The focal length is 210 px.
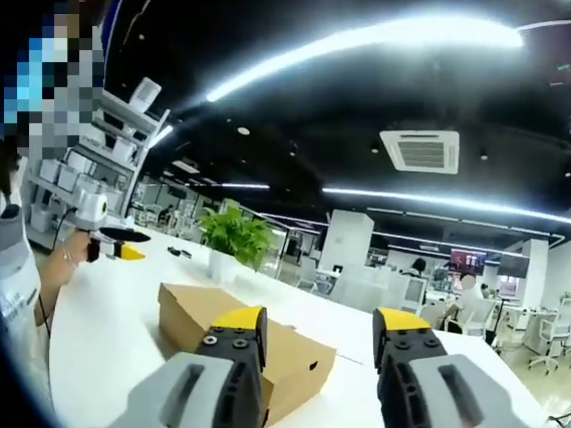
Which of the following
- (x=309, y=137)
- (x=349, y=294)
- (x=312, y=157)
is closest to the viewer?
(x=349, y=294)

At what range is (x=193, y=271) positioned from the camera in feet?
2.888

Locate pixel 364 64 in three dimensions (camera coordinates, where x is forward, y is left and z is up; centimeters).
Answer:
(152.2, -69.4, 142.0)

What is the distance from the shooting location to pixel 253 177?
5.260 metres

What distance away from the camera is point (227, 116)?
310.8cm

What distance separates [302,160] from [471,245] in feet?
16.232

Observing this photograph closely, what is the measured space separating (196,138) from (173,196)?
1960mm

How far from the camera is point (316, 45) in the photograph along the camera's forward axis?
1.372m

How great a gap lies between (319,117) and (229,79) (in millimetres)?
1309

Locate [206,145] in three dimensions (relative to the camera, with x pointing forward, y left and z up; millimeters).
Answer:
(4308, 1793, 1495)

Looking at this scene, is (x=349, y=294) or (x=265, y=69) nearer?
(x=349, y=294)

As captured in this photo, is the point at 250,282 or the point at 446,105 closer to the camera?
the point at 250,282

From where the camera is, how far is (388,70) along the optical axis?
4.805 ft

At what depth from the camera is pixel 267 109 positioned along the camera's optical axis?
106.34 inches

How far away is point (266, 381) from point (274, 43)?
7.647ft

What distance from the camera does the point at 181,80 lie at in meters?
2.401

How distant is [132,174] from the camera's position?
6.280ft

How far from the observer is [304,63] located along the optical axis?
1765 millimetres

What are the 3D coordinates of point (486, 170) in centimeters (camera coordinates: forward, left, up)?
(192.9, -280.1, 63.2)

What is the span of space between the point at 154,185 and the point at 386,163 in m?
5.665

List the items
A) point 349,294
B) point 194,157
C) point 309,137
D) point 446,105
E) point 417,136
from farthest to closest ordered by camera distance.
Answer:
point 194,157 → point 309,137 → point 417,136 → point 446,105 → point 349,294

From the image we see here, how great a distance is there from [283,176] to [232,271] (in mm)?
3981

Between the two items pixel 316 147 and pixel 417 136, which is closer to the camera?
pixel 417 136
